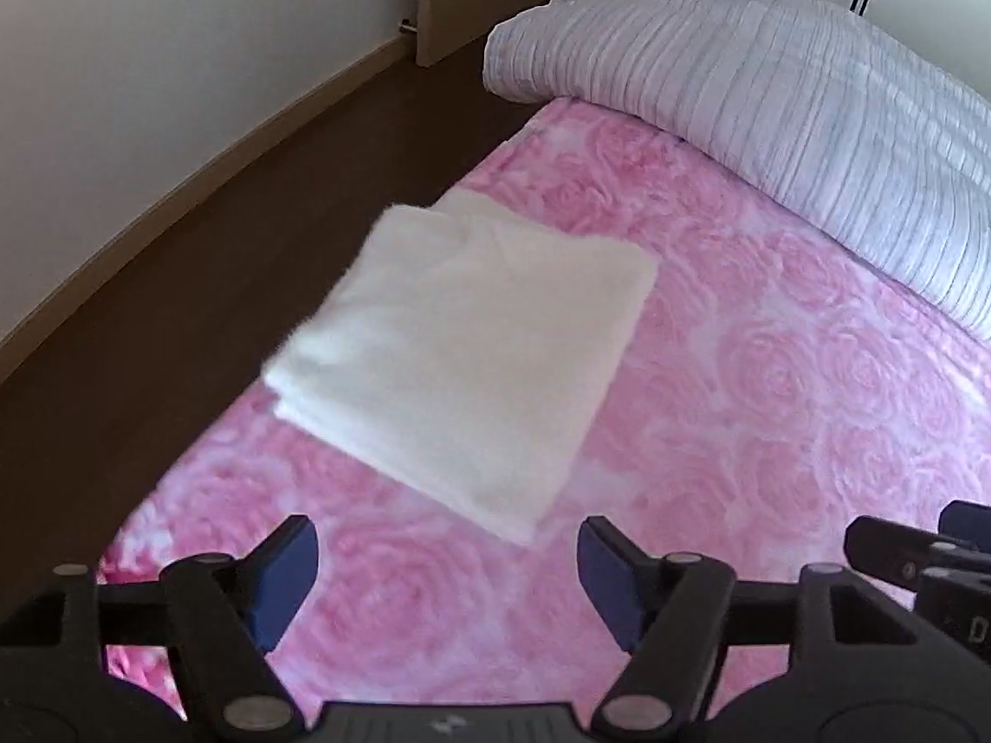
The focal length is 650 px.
width of the cream-white garment @ (x=463, y=356) (mm)	271
depth to the cream-white garment @ (x=463, y=356) (mm)	571
camera-to-pink rose-patterned bedspread @ (x=786, y=395) distance (mm)	599
